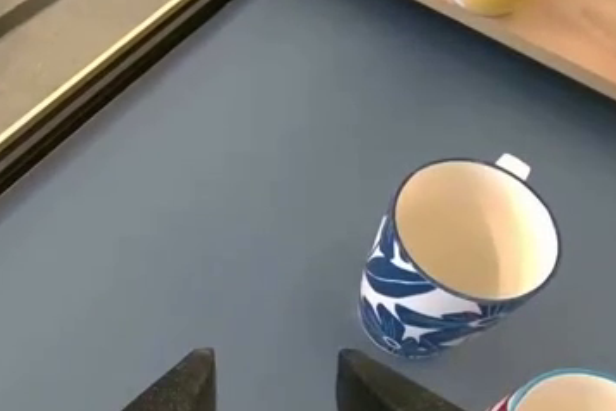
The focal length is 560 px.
Q1. Tell me the sideways distance I'd have to cover to line up with the blue-patterned mug at <456, 259>.
A1. 12cm right

Q2. Does the TCP fall short of the blue-patterned mug at <456, 259> after 10cm along its heading? Write 1 for yes and 0 for no.
A2. 1

